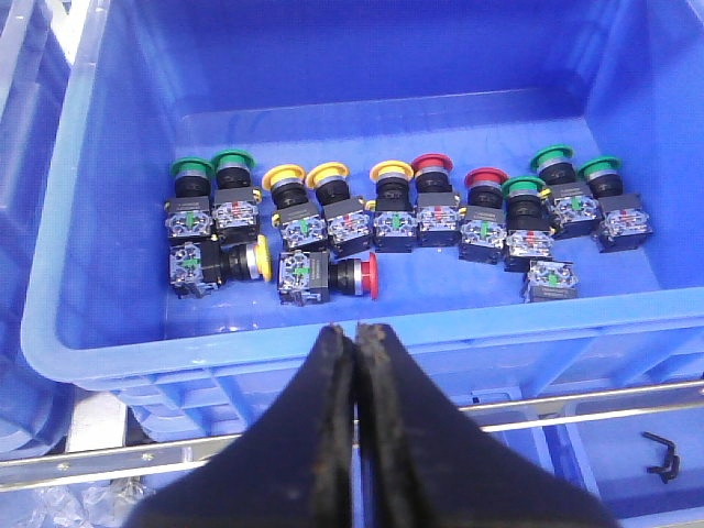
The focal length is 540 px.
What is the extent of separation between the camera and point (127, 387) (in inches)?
10.31

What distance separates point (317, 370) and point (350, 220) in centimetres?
33.8

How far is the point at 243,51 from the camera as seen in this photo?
47.3cm

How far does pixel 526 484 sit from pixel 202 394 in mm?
261

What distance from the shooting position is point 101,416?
366 millimetres

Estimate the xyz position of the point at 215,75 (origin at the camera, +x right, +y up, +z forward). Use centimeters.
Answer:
(-12.5, 14.9, 49.2)

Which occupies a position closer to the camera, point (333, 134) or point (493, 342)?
point (493, 342)

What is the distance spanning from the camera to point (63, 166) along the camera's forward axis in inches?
11.68

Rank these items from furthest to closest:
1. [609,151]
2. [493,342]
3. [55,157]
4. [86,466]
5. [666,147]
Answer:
[609,151] → [666,147] → [86,466] → [55,157] → [493,342]

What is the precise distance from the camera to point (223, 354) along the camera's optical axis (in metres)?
0.245

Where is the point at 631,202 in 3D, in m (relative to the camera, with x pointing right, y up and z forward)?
(0.228, 0.030, 0.443)

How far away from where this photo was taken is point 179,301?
42.3cm

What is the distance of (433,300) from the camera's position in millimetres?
433

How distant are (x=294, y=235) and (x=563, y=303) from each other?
22.5 centimetres

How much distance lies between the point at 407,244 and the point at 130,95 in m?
0.239

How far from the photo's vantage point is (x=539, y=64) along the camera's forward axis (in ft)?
1.735

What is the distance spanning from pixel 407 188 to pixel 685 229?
211 mm

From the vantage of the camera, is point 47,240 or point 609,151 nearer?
point 47,240

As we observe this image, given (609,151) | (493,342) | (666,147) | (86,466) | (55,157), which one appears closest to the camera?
(493,342)

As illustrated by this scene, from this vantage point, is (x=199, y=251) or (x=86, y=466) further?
(x=199, y=251)

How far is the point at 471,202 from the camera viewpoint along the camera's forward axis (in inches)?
17.98

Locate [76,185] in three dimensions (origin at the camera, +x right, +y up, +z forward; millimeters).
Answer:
(-150, 29, 294)

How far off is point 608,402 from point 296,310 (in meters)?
0.234
